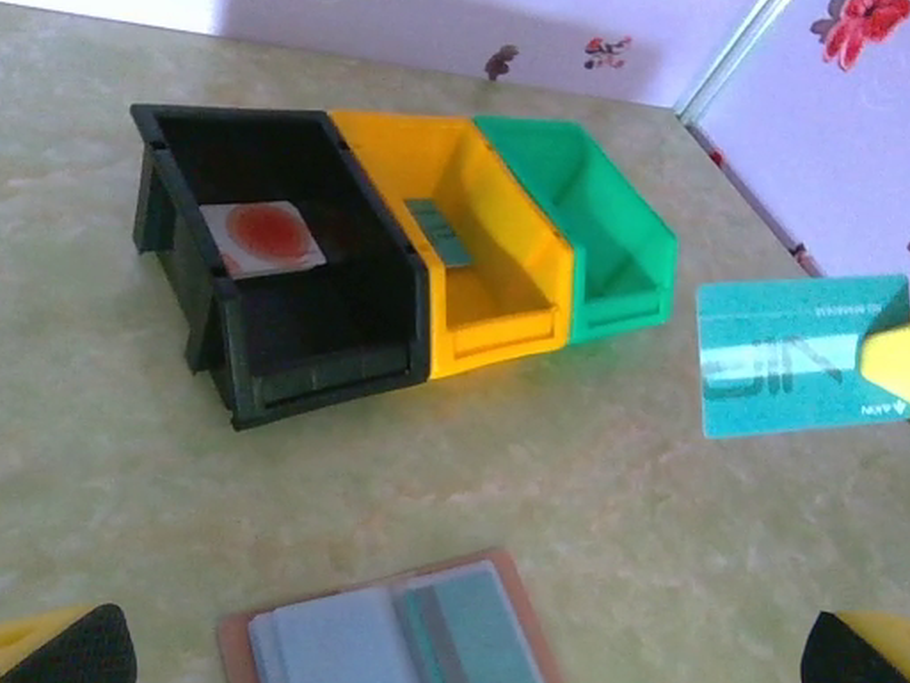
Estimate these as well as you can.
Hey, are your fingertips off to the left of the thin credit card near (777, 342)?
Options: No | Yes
Yes
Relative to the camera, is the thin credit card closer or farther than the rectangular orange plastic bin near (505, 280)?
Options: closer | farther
closer
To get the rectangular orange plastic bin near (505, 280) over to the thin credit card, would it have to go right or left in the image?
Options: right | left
right
